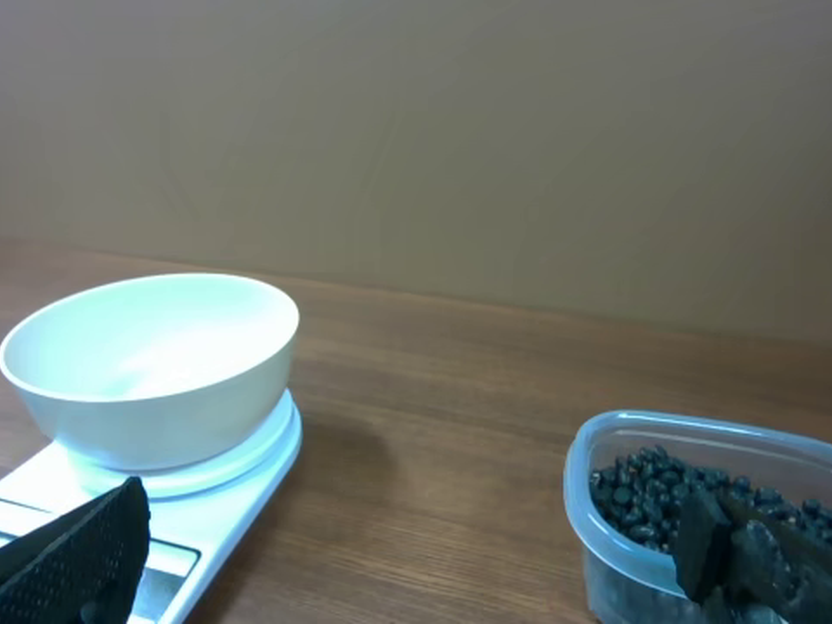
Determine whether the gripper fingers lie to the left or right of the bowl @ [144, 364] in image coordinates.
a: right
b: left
a
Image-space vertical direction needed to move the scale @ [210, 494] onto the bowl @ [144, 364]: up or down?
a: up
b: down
a
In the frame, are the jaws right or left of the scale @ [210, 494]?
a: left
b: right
b
